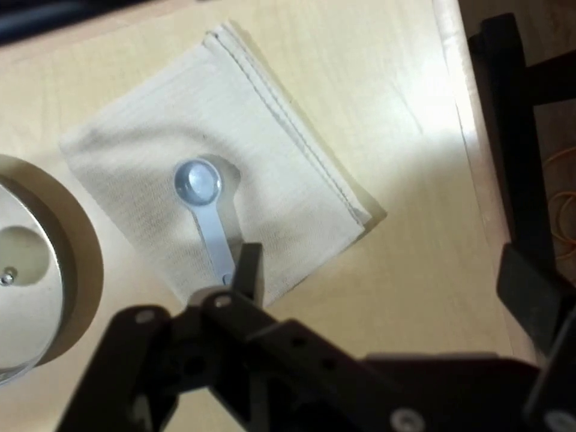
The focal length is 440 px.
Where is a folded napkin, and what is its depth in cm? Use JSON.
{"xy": [287, 203], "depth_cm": 38.4}
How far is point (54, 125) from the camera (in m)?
0.389
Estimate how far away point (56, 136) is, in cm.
39.0
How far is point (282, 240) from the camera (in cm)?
38.8
